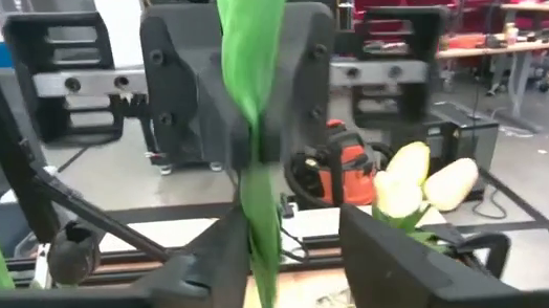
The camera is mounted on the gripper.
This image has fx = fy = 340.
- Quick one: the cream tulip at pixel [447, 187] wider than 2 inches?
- no
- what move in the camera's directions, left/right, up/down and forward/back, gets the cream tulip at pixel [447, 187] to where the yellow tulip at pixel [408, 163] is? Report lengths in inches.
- left by 0.9 inches, then up by 0.7 inches, then forward by 0.9 inches
